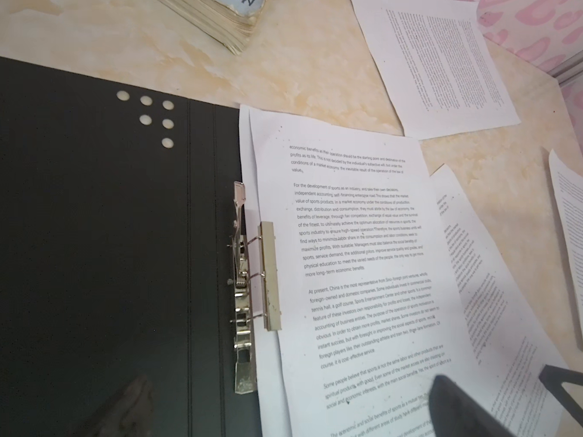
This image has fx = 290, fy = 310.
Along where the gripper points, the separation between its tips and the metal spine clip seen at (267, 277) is 0.096 m.
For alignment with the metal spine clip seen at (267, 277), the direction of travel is left.
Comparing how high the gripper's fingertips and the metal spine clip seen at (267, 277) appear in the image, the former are lower.
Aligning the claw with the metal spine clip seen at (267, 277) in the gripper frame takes 0.013 m left and 0.027 m down.
